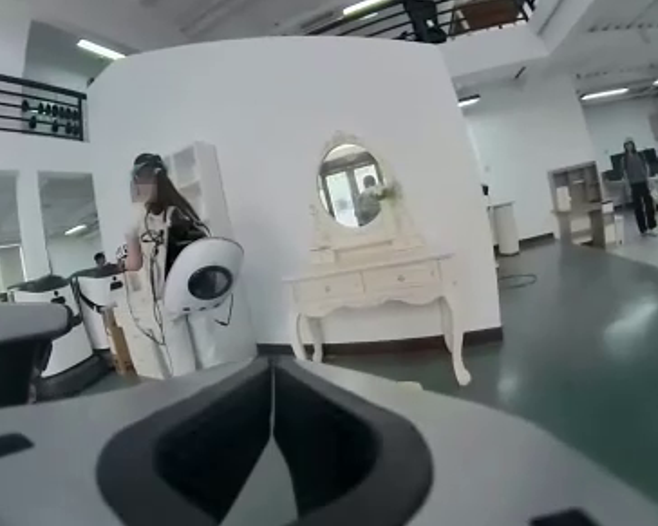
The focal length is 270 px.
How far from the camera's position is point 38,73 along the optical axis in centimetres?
190.3

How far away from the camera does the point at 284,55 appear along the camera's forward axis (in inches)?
69.05

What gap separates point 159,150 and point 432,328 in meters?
2.870

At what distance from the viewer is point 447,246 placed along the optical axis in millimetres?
1772

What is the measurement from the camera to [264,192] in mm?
2022

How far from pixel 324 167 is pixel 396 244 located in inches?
28.37

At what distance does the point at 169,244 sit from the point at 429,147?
1.640 m

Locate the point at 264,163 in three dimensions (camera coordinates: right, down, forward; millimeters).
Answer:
(-481, -766, 1972)

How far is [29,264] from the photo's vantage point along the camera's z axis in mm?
1885

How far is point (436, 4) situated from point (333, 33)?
1493 mm

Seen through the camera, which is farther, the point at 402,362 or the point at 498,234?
the point at 498,234

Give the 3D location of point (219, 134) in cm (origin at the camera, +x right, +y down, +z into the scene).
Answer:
(-90.8, -109.1, 202.9)

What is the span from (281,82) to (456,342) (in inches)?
83.35

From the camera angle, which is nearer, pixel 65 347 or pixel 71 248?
pixel 65 347

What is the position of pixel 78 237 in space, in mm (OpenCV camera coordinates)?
(-3475, -252, 2846)

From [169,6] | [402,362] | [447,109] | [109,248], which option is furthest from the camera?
[169,6]

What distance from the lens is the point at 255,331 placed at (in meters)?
2.313

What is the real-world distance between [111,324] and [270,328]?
58.01 inches

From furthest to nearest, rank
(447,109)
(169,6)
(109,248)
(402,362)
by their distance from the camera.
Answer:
(169,6) → (109,248) → (402,362) → (447,109)

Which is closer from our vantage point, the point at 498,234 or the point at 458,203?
the point at 458,203

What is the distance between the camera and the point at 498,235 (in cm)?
386.2

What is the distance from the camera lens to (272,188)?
6.562 ft

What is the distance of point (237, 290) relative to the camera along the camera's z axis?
2.192m
